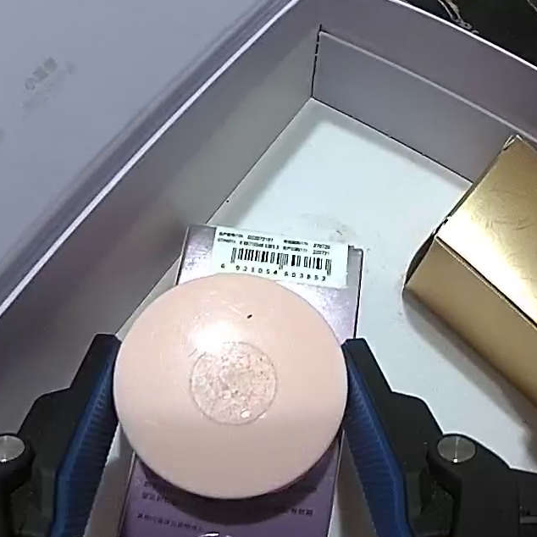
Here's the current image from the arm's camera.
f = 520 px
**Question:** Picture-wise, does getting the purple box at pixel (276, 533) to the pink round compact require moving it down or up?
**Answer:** up

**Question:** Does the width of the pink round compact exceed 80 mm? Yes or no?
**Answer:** no

